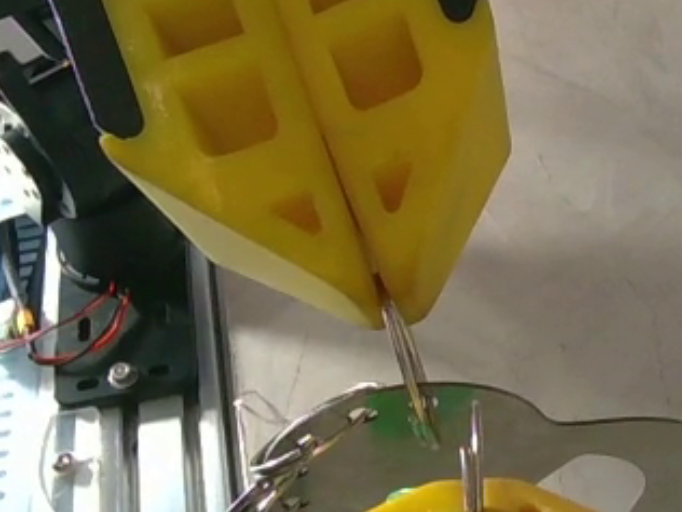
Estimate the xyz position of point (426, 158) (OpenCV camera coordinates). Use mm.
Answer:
(10, -12, 103)

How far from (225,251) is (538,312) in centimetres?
38.0

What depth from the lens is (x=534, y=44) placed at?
62.8cm

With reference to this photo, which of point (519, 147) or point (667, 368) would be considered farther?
point (519, 147)

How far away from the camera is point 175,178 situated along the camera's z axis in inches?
4.17

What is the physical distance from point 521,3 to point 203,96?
60.6 cm

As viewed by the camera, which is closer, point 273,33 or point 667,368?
point 273,33

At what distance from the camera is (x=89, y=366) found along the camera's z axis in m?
0.46

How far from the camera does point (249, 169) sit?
105 mm

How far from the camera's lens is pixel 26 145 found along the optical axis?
0.40 m

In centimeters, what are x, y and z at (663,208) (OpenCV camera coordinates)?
(20.3, -3.0, 51.3)

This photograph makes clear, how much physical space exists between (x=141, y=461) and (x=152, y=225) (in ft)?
0.39

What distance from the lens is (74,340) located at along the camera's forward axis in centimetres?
47.3

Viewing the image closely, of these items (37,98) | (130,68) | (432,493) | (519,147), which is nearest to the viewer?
(432,493)

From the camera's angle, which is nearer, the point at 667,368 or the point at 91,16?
the point at 91,16

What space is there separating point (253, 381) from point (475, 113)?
36.6 cm

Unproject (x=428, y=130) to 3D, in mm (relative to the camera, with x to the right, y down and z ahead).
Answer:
(11, -15, 103)

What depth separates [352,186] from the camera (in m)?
0.10

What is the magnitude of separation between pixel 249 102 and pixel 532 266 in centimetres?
40.3

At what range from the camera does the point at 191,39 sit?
0.11 metres

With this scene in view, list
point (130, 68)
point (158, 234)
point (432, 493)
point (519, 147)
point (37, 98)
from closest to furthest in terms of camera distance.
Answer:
point (432, 493) < point (130, 68) < point (37, 98) < point (158, 234) < point (519, 147)

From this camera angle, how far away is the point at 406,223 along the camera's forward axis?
0.10 meters

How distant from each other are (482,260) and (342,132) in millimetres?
403
